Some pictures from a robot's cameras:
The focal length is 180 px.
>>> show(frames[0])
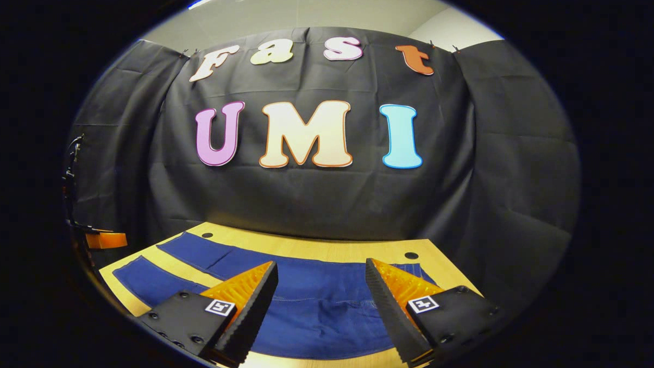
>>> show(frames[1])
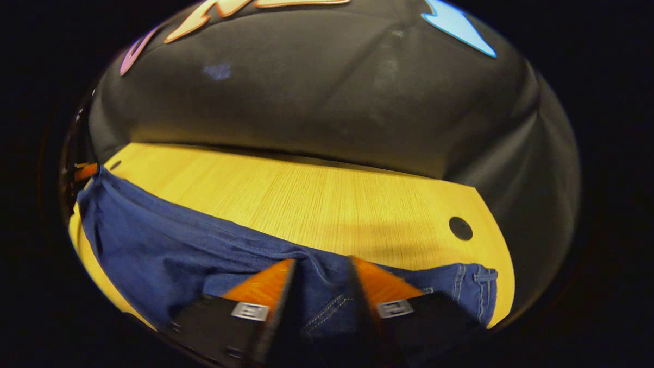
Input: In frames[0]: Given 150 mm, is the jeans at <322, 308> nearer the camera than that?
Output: No
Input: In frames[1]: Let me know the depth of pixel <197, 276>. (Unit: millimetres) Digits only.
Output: 108
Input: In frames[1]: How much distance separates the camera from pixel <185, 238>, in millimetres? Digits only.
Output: 148
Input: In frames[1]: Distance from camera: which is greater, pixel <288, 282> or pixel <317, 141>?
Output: pixel <317, 141>
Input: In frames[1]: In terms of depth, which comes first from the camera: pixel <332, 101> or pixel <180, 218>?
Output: pixel <180, 218>
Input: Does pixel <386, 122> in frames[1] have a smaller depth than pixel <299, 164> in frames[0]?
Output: Yes
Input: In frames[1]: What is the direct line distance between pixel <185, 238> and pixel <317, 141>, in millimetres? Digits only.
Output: 260
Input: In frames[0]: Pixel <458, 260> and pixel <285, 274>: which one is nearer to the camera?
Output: pixel <285, 274>
